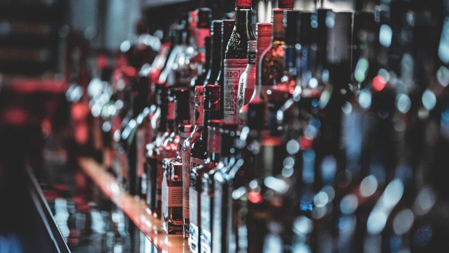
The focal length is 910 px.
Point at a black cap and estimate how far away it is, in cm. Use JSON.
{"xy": [292, 27], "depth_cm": 155.9}
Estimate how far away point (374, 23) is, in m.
1.54
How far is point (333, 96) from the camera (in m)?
1.57
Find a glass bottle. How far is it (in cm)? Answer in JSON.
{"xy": [187, 155], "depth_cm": 182.3}
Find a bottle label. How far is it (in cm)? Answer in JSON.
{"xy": [217, 218], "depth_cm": 157.6}
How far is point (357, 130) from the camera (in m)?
1.43
